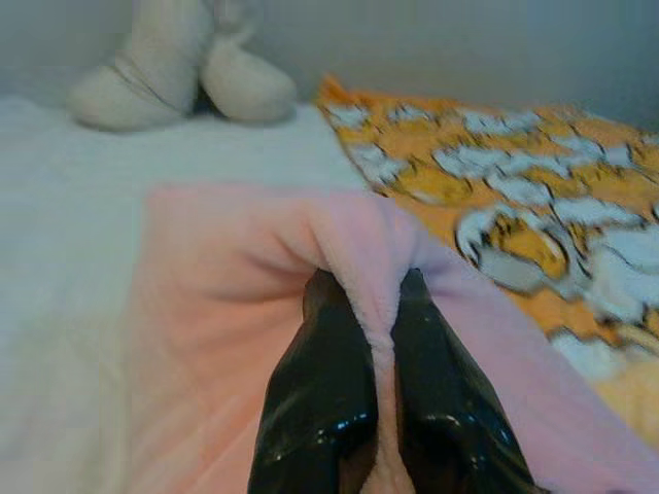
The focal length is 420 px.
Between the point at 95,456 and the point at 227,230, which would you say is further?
the point at 95,456

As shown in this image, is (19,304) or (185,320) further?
(19,304)

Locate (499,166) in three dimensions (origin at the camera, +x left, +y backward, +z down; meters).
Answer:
(-0.306, -0.761, -0.149)

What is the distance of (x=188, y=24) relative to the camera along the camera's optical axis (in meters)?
0.832

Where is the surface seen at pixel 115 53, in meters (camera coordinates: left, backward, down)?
(0.456, -0.882, -0.413)

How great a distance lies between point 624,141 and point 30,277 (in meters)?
1.101

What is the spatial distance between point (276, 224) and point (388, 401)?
0.181 feet

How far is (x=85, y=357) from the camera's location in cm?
35.7

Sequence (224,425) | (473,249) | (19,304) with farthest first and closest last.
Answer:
1. (473,249)
2. (19,304)
3. (224,425)

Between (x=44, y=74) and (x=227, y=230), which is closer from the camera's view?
(x=227, y=230)

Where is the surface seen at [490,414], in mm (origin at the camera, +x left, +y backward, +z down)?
(-23, -61, 24)

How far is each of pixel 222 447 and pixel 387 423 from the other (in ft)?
0.185

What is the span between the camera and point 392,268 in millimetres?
79

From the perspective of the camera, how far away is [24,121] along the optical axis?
85.9 centimetres

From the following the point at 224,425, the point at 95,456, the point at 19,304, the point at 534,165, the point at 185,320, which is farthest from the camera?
the point at 534,165

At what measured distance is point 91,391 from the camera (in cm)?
32.9

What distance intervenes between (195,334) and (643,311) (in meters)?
0.466

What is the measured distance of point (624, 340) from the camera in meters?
0.384

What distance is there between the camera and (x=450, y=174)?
0.717m

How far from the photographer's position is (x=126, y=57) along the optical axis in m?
0.850

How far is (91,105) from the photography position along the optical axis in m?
0.827

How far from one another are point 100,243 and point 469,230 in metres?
0.463

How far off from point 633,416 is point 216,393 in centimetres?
30.8
